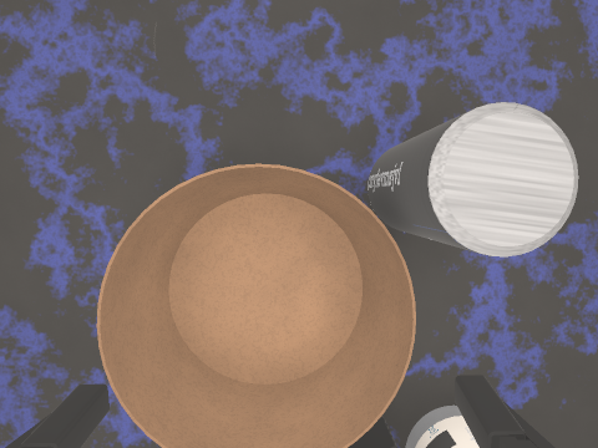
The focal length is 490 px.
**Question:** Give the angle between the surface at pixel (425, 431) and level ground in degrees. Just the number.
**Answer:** 90

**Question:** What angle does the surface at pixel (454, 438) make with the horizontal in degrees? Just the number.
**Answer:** 90

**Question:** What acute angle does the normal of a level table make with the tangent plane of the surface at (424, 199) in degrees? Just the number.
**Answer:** 0

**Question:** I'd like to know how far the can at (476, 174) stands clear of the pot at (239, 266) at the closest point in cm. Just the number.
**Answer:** 1.0

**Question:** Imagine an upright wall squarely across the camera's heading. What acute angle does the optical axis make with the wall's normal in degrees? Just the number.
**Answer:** 87

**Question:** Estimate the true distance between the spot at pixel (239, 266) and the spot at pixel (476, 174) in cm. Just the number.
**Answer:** 16.7

